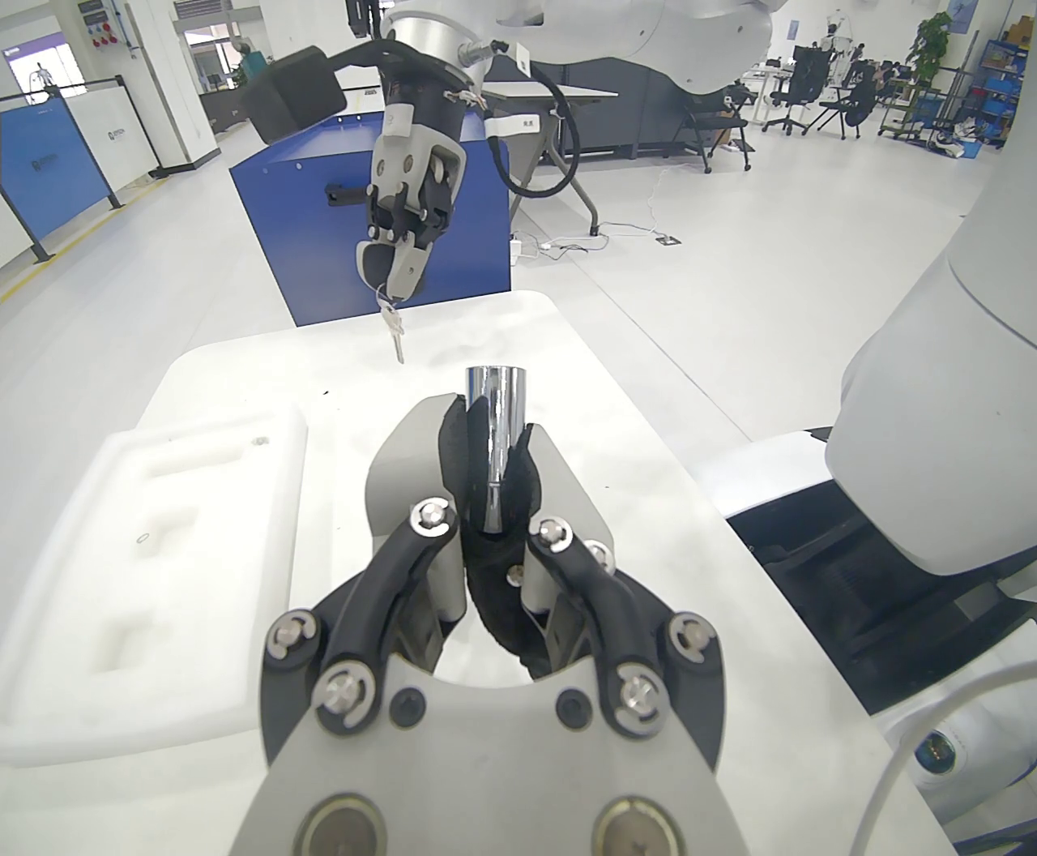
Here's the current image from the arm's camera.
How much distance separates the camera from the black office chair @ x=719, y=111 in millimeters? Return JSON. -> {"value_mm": 3615}
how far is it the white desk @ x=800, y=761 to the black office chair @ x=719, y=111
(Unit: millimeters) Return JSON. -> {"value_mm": 5231}
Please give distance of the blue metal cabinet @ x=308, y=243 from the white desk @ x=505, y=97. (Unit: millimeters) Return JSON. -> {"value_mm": 1951}
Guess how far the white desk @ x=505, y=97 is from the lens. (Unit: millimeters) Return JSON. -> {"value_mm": 1900}
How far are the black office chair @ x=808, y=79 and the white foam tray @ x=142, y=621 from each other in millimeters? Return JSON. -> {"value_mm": 7273}
